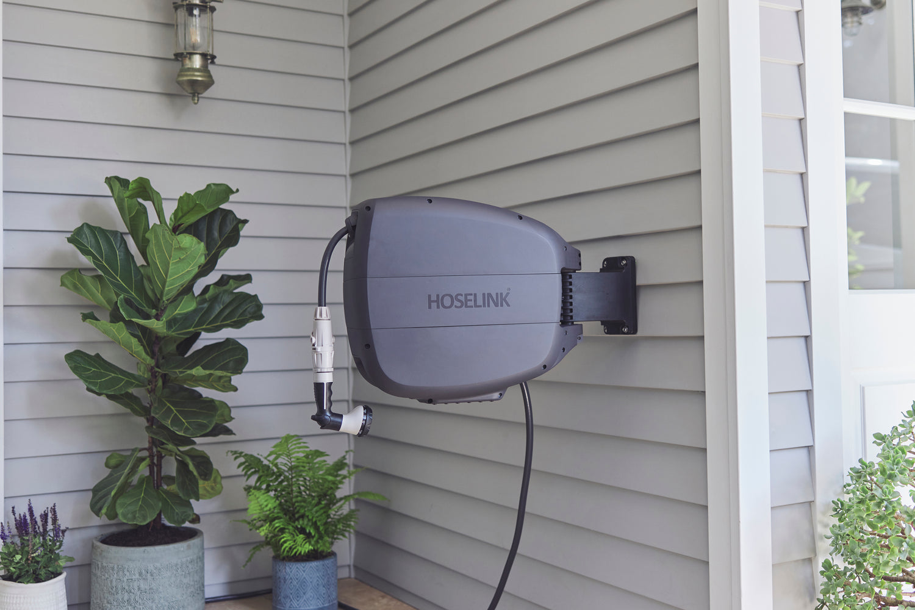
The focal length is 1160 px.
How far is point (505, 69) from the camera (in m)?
2.654
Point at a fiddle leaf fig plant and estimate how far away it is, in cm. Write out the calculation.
Position in the image: (162, 343)
Opposite edges: (148, 181), (159, 527)
Apparent span = sqrt((159 - 148)^2 + (527 - 181)^2) = 346 px
Real span: about 84.4 cm
Distance from the camera = focal length * real span / apparent span = 1160 * 84.4 / 346 = 283.0 cm
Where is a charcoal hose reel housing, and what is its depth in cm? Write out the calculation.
Position in the image: (470, 298)
Opposite edges: (343, 293), (634, 304)
Apparent span = sqrt((634 - 343)^2 + (304 - 293)^2) = 291 px
Real span: about 53.0 cm
Distance from the camera = focal length * real span / apparent span = 1160 * 53.0 / 291 = 211.3 cm
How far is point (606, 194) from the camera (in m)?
2.361
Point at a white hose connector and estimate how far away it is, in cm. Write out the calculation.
Position in the image: (322, 346)
Opposite edges: (322, 307), (323, 381)
Apparent span = sqrt((323 - 322)^2 + (381 - 307)^2) = 74 px
Real span: about 13.5 cm
Distance from the camera = focal length * real span / apparent span = 1160 * 13.5 / 74 = 211.6 cm
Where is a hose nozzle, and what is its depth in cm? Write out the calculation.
Position in the image: (340, 419)
Opposite edges: (315, 398), (368, 430)
Apparent span = sqrt((368 - 315)^2 + (430 - 398)^2) = 62 px
Real span: about 11.3 cm
Distance from the camera = focal length * real span / apparent span = 1160 * 11.3 / 62 = 211.4 cm
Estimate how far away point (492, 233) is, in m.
2.142
